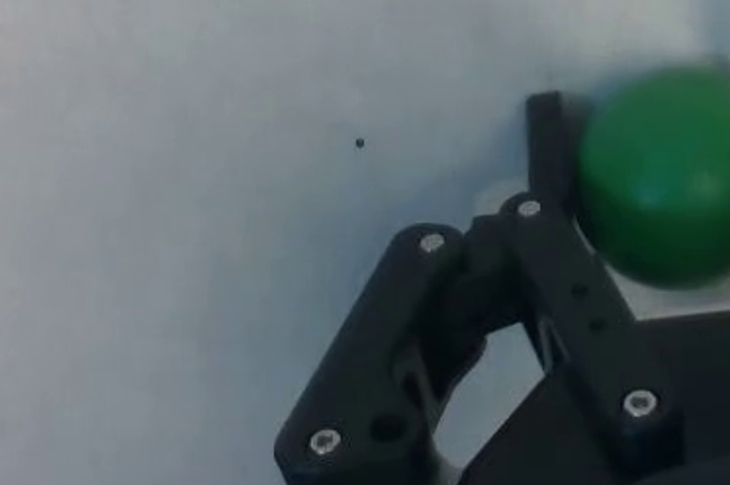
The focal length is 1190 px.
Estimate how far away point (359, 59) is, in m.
0.251
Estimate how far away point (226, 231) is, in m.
0.282
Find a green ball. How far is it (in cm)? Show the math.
Location: (682, 175)
Edge pixels: (684, 65), (684, 288)
Span in the image = 288 − 65 = 223 px
Physical span ≈ 4.5 cm
Depth = focal length × physical span ÷ span in the image = 1190 × 4.5 ÷ 223 = 24.0 cm
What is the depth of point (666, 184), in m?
0.228
